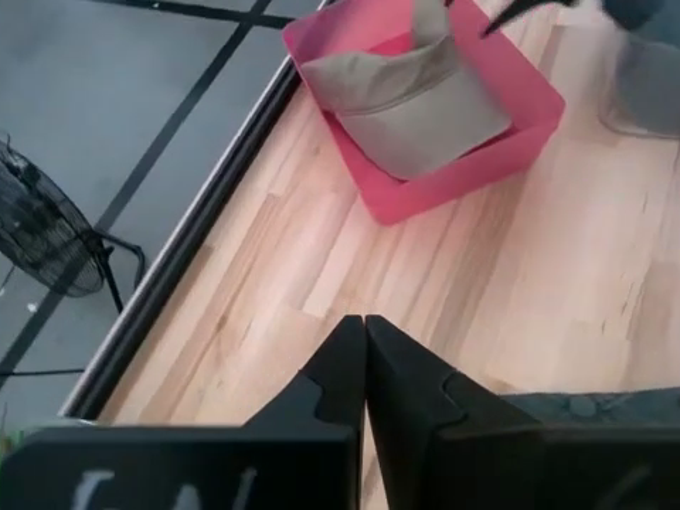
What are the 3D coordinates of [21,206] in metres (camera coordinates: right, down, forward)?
(-0.854, -0.132, 1.190)

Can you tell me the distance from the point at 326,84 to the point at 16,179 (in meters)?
1.05

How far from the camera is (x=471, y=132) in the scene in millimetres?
423

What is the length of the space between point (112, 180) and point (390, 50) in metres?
1.48

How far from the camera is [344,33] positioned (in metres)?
0.54

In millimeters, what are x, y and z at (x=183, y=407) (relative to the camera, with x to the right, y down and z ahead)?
(-138, 134, 397)

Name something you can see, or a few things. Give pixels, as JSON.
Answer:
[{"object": "bin", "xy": [531, 119]}]

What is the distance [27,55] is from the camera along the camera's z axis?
2198 millimetres

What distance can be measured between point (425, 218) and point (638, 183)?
18.7cm

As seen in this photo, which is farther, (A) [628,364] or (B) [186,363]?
(B) [186,363]

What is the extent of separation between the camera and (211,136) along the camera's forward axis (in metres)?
1.70

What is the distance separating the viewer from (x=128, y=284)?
1474 mm

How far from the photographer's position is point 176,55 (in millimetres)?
1978

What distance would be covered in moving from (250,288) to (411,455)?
38.5 cm

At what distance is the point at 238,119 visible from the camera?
5.613 feet

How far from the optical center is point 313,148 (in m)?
0.50

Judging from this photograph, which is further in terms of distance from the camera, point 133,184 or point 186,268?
point 133,184

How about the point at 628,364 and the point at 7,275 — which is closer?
the point at 628,364
